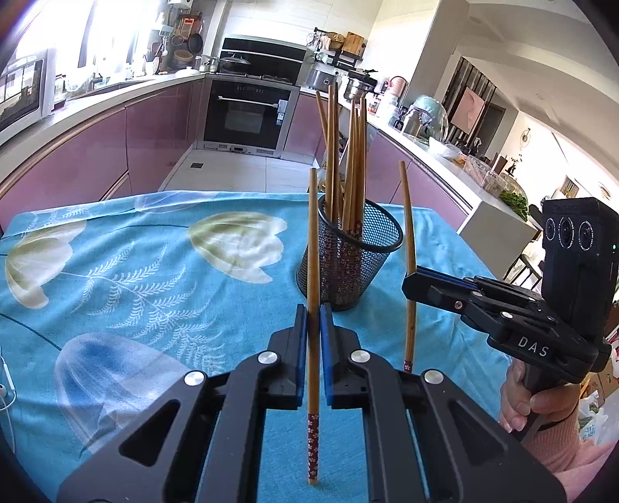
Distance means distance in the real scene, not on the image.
the spot at [167, 171] → the spot at [357, 438] length - 177 cm.
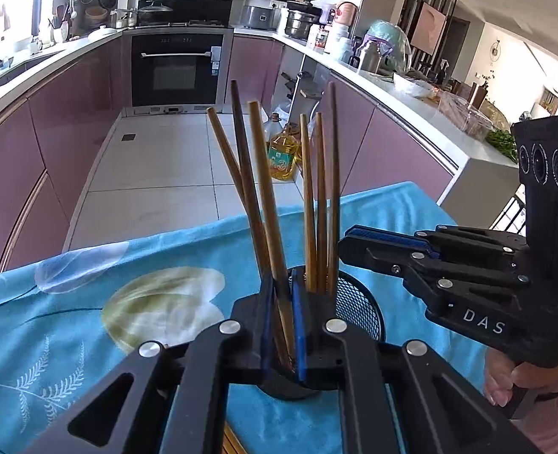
the spot at [368, 80] → the spot at [216, 267] length - 90 cm.
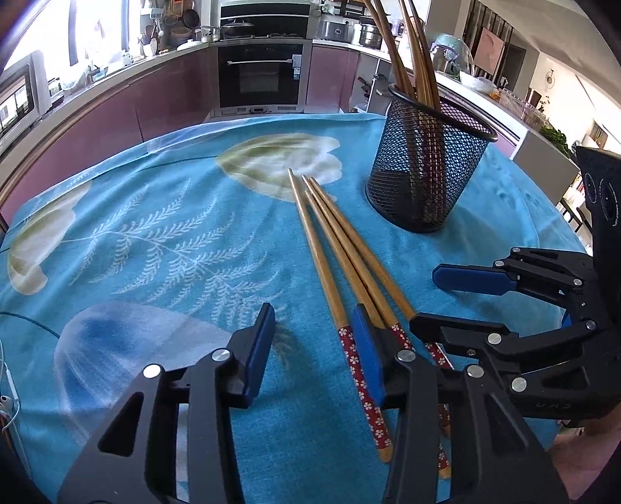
the oven at [260, 78] → the spot at [400, 178] length - 216 cm.
